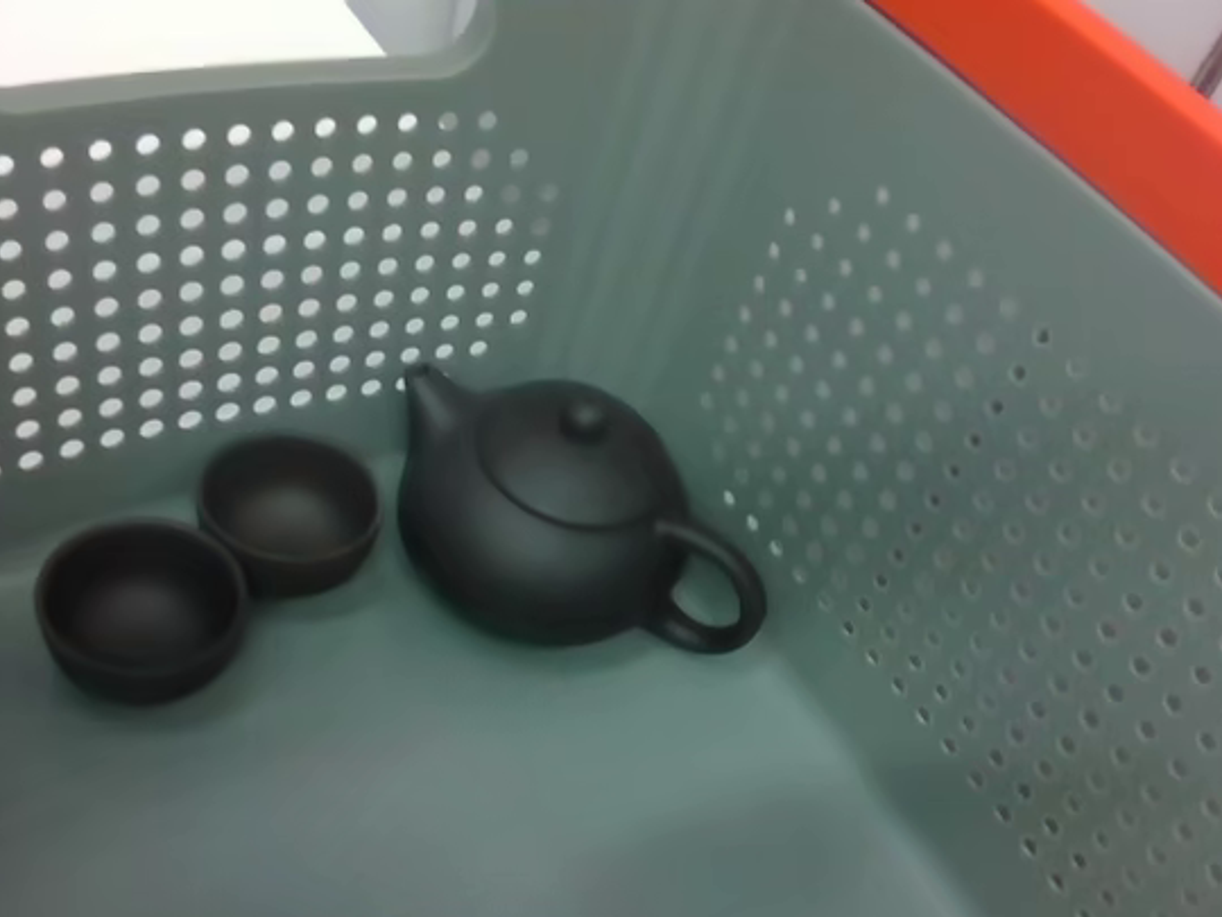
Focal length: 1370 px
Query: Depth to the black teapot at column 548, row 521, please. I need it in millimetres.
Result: Approx. 361 mm
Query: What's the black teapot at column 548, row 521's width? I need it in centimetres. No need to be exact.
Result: Approx. 9 cm
